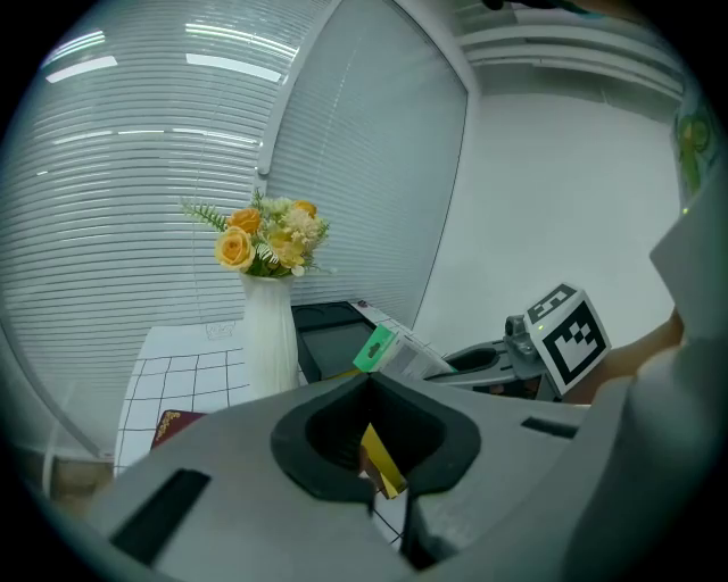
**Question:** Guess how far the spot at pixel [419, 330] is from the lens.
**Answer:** 1277 millimeters

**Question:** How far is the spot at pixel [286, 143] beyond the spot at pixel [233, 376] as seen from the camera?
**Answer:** 92 millimeters

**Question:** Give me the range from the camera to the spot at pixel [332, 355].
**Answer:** 340 millimeters

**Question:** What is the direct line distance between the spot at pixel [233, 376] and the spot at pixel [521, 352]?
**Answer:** 468 millimeters

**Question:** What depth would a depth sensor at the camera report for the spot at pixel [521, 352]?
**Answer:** 129 millimeters

